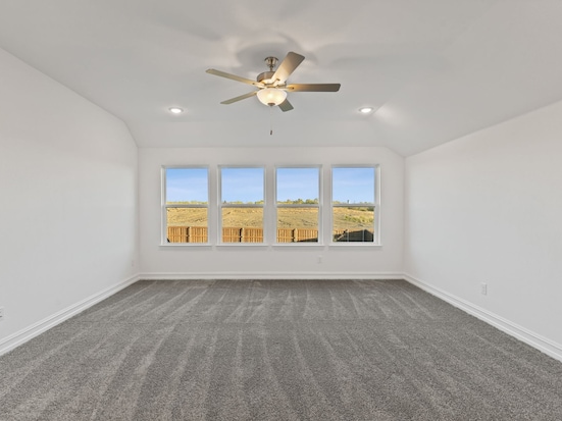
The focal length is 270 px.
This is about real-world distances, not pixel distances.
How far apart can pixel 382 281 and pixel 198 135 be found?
4.02 m

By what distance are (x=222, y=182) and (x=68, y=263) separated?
2.61 meters

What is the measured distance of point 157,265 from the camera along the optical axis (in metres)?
4.70

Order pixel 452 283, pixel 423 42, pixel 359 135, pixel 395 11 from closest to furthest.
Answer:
pixel 395 11
pixel 423 42
pixel 452 283
pixel 359 135

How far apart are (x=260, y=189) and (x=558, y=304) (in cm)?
392

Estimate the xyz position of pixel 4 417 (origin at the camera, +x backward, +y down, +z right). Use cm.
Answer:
(-153, 123, -165)

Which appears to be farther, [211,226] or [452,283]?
[211,226]

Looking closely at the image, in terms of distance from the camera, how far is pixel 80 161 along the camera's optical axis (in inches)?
124

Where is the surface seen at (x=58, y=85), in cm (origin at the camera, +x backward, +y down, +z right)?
(-279, -135, -240)

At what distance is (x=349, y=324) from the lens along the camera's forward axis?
2950mm

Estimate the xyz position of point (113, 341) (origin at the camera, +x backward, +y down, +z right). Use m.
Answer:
(-2.45, 1.23, -1.57)

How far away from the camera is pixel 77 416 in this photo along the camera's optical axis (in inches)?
61.4

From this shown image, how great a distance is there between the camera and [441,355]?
2359 millimetres

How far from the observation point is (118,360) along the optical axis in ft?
7.05

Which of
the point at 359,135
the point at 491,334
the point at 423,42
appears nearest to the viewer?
the point at 423,42

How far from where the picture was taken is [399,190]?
489 cm

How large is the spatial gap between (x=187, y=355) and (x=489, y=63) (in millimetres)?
3524

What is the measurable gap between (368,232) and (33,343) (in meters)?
4.76

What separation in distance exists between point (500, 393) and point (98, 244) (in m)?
4.33

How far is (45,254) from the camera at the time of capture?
8.70ft

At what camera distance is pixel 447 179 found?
12.4 ft

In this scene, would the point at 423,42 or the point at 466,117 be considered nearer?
the point at 423,42

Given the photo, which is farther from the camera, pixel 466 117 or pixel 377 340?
pixel 466 117
